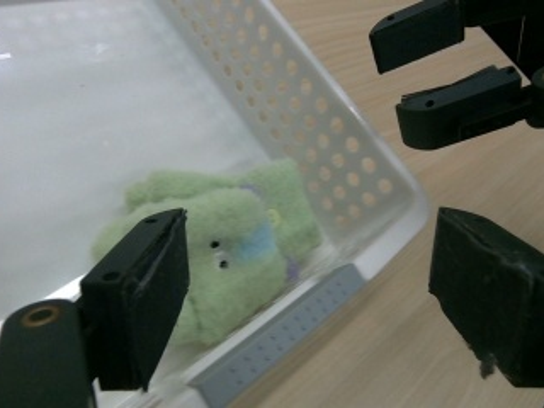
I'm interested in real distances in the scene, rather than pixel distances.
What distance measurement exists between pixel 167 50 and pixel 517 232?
346mm

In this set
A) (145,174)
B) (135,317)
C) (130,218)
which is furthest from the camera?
(145,174)

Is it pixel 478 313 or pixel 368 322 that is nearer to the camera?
pixel 478 313

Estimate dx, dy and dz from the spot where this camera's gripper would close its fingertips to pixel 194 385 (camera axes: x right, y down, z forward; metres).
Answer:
(-0.037, 0.050, 0.004)

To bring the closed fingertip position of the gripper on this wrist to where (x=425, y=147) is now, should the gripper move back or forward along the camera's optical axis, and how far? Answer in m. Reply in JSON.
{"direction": "forward", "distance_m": 0.029}

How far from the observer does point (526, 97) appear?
12.6 centimetres

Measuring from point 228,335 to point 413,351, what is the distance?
0.14 metres

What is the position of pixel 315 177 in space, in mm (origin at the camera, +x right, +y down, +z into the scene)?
(28, -17, 241)

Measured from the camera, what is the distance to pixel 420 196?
0.19 metres

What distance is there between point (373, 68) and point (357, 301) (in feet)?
0.81

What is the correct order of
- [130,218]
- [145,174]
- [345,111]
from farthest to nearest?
[145,174], [345,111], [130,218]

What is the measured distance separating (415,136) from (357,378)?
0.15 meters

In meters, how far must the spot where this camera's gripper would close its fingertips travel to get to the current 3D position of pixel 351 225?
0.12

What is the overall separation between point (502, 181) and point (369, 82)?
16.7 centimetres

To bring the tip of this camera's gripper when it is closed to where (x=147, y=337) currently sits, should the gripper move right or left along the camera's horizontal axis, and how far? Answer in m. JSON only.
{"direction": "left", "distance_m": 0.037}

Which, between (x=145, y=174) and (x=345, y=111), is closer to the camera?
(x=345, y=111)

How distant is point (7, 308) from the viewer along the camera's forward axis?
178 millimetres

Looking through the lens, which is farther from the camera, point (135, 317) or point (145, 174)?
point (145, 174)

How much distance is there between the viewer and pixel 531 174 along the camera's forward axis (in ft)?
1.27

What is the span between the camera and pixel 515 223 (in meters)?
0.34

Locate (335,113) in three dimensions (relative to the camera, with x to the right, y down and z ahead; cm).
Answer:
(3.6, -5.1, 20.7)

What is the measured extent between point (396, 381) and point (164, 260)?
207mm

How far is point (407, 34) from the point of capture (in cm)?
16.1

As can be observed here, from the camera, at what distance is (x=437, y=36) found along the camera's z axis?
0.531 ft

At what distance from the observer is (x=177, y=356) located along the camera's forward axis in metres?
0.18

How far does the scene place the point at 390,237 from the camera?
17.1 centimetres

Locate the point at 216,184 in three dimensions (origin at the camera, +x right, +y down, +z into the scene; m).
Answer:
(-0.030, -0.011, 0.201)
